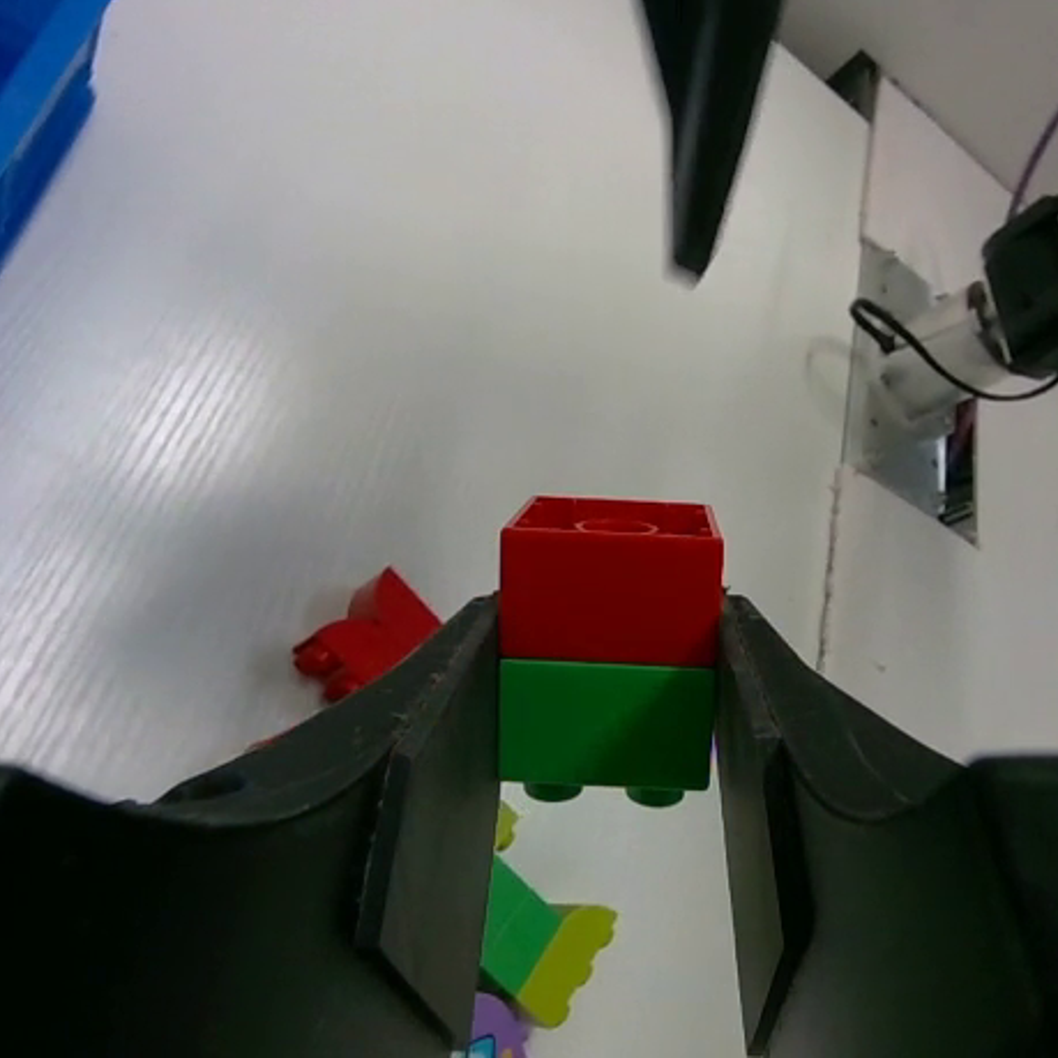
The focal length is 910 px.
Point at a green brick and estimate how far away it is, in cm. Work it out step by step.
Pixel: (577, 722)
Opposite edges: (602, 784), (608, 664)
Size in pixels = sqrt((608 - 602)^2 + (784 - 664)^2) = 120 px
True size ≈ 1.8 cm
Depth = focal length * true size / size in pixels = 910 * 1.8 / 120 = 13.7 cm
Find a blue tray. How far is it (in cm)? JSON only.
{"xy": [3, 21], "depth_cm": 33.0}
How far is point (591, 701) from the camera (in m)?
0.132
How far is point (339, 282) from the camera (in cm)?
40.3
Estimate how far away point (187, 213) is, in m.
0.372
